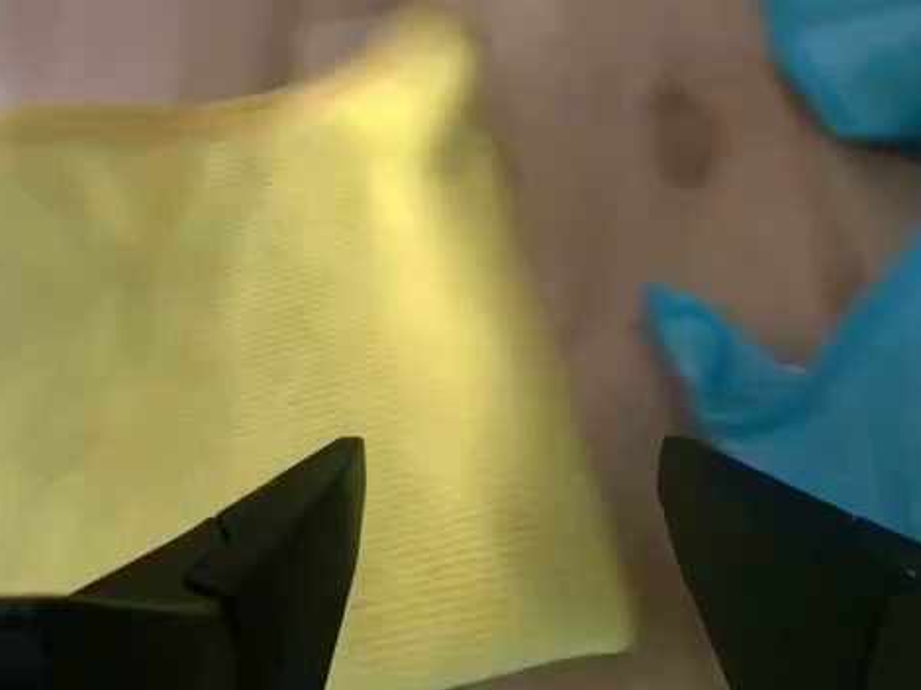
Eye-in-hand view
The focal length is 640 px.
The end effector points straight at the yellow cloth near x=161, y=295 after shifting 8.9 cm left and 1.5 cm up.
The fingertips would draw level with the yellow cloth after a forward move of 6.2 cm.
